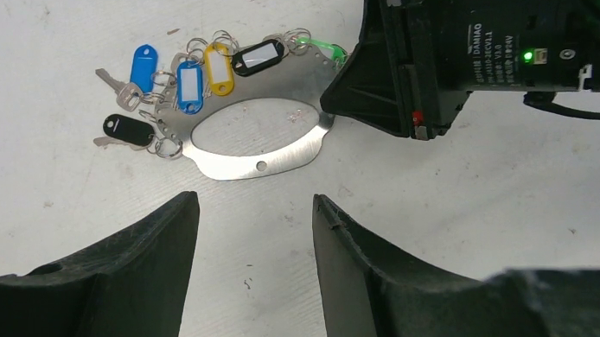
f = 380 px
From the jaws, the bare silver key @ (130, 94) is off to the left as seen in the photo.
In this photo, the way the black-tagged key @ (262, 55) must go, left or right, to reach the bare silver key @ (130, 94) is left.
